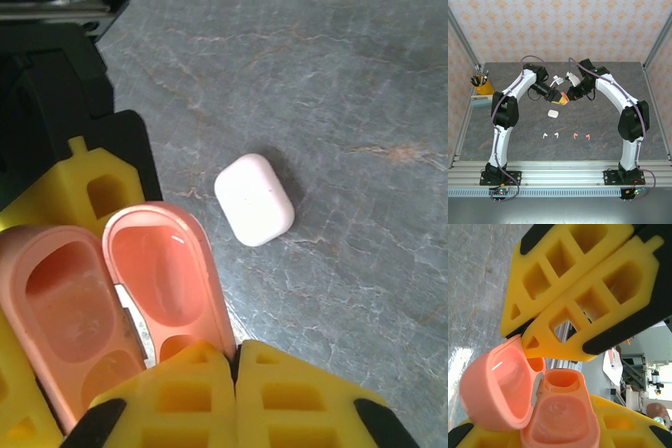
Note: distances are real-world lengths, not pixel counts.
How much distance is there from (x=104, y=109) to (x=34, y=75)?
18 mm

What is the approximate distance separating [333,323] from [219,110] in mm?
173

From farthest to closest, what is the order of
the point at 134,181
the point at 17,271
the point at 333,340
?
the point at 333,340, the point at 134,181, the point at 17,271

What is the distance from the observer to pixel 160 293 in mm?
83

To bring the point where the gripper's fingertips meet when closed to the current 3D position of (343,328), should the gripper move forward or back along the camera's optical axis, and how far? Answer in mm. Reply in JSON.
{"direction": "forward", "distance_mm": 139}

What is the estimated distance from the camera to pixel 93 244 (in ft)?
0.264

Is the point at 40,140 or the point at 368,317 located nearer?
the point at 40,140

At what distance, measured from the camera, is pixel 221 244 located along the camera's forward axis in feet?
0.904

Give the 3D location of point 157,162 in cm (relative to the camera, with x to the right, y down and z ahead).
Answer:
(-5.5, -5.2, 30.5)

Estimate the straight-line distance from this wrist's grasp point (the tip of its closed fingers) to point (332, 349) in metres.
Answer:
0.164

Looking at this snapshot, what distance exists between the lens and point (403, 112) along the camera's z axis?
21.4 centimetres

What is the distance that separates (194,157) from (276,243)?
94mm

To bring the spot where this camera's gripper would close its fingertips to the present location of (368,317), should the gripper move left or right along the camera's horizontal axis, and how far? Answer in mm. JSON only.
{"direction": "right", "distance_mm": 87}

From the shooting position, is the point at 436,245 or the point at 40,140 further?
the point at 436,245

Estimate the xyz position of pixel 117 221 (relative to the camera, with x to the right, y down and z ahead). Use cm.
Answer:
(-2.1, -0.1, 7.4)

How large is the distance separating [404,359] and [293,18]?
0.235 meters

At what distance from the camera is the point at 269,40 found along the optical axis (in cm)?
25.7

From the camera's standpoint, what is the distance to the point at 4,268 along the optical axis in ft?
0.230

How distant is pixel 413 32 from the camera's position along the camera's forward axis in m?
0.212

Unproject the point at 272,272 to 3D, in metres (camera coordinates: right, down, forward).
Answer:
(0.034, 0.034, 0.255)

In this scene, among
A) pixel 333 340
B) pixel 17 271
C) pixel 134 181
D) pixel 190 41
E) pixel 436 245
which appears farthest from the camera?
pixel 190 41

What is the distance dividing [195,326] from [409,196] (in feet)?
0.596

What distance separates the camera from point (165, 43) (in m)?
0.301

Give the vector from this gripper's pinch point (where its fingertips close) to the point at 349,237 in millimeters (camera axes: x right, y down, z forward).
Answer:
(76, -26, 137)

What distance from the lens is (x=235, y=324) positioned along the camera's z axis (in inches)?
10.62

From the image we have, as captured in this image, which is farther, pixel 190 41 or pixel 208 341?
pixel 190 41

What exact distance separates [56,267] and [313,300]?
0.194m
